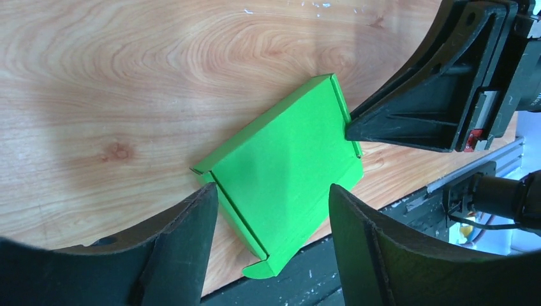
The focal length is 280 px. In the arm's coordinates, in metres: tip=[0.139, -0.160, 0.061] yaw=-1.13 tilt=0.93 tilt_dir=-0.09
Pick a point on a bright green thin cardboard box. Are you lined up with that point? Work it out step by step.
Bright green thin cardboard box: pixel (275, 168)
Going straight down, the gripper lands at: (242, 176)
Error right in the image ≈ 0.026 m
Error up in the image ≈ 0.003 m
Image right, in the arm's axes = (cos(yaw), sin(yaw)) = (cos(-1.13), sin(-1.13)) = (0.427, -0.904)
Image up, in the arm's axes = (-sin(yaw), cos(yaw)) = (0.904, 0.427)
Move = error right · image right + error up · image up = 0.026 · (0.427, -0.904) + 0.003 · (0.904, 0.427) = (0.014, -0.022) m
Target = tip + move = (0.139, -0.160) + (0.014, -0.022) = (0.153, -0.182) m
Distance to move = √(0.014² + (-0.022)²) = 0.026 m
Lined up (within 0.02 m)? 0.026 ≥ 0.02, so no
